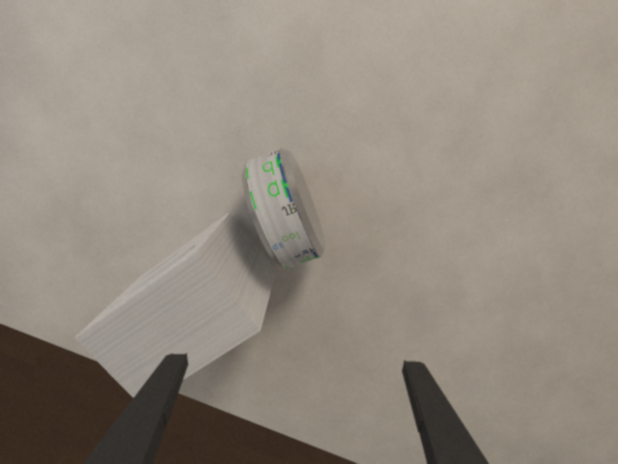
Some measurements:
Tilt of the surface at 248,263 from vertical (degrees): 0°
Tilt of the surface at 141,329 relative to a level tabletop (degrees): 0°
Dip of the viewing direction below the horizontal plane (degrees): 73°
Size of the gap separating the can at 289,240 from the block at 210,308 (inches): 1 inch
